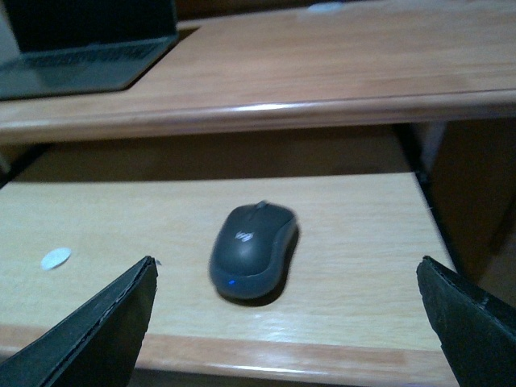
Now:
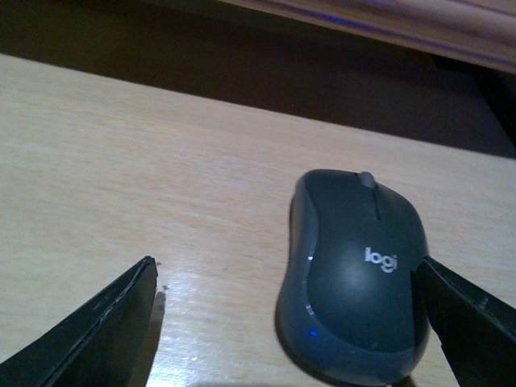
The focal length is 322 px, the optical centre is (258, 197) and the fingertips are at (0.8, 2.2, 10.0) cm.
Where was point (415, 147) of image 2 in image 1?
[327, 180]
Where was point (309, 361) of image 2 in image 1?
[223, 291]
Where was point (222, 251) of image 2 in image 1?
[193, 254]
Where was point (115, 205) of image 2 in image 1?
[145, 242]
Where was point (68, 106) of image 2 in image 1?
[128, 200]
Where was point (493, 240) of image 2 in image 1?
[365, 226]
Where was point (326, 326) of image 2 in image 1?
[220, 269]
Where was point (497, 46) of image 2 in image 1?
[355, 115]
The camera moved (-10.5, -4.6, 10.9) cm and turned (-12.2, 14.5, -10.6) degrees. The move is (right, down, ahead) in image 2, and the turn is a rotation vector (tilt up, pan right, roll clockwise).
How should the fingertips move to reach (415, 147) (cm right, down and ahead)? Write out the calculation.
Same point in image 1: (327, 180)
Lens distortion: small
With the camera's turn undone = (327, 180) rotated by (12.2, -14.5, 10.6) degrees = (254, 116)
Parallax in x = 254 - 415 = -161 px
Pixels from centre = 254 - 258 = -4 px
Depth = (focal length * move right - pixels from centre * move ahead) / parallax = (322 * (-10.5) - (-4) * 10.9) / (-161) = (-3381 - (-43.6)) / (-161) = -3337.4 / (-161) = 20.7 cm
Right of the camera = (x - centre x) * depth / focal length = (415 - 258) * 20.7 / 322 = 10.1 cm
Down from the camera = (y - centre y) * depth / focal length = (147 - 197) * 20.7 / 322 = -3.2 cm
Offset = (right, down, depth) - fingertips = (10.1, -3.2, 20.7) - (0.8, 2.2, 10.0) = (9.3, -5.4, 10.7) cm
Between the fingers? no
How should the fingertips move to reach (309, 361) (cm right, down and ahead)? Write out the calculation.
Same point in image 1: (223, 291)
Lens distortion: small
With the camera's turn undone = (223, 291) rotated by (12.2, -14.5, 10.6) degrees = (128, 208)
Parallax in x = 128 - 309 = -181 px
Pixels from centre = 128 - 258 = -130 px
Depth = (focal length * move right - pixels from centre * move ahead) / parallax = (322 * (-10.5) - (-130) * 10.9) / (-181) = (-3381 - (-1417)) / (-181) = -1964 / (-181) = 10.9 cm
Right of the camera = (x - centre x) * depth / focal length = (309 - 258) * 10.9 / 322 = 1.7 cm
Down from the camera = (y - centre y) * depth / focal length = (361 - 197) * 10.9 / 322 = 5.6 cm
Offset = (right, down, depth) - fingertips = (1.7, 5.6, 10.9) - (0.8, 2.2, 10.0) = (0.9, 3.4, 0.9) cm
Between the fingers? no
